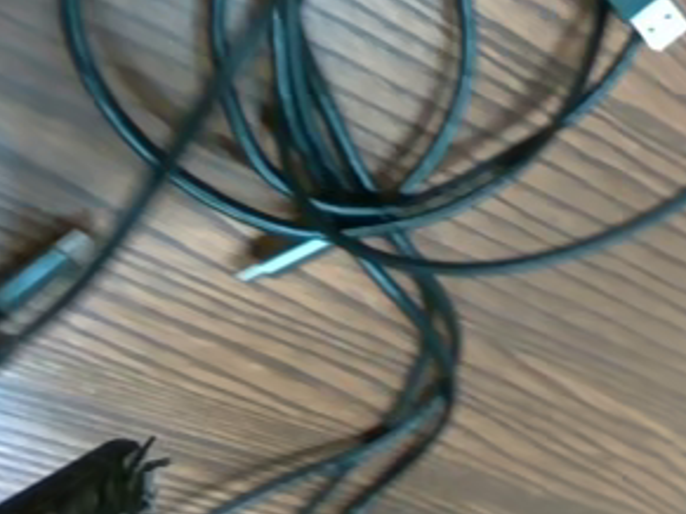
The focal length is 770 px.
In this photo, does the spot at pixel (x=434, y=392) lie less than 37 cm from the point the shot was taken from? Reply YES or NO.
YES
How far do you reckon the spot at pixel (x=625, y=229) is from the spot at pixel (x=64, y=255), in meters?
0.196 m
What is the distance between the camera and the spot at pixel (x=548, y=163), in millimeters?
261 mm
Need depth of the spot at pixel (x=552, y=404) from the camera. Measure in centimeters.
31.6 cm
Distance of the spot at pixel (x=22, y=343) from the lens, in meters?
0.230 m
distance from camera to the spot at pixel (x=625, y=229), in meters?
0.287 m
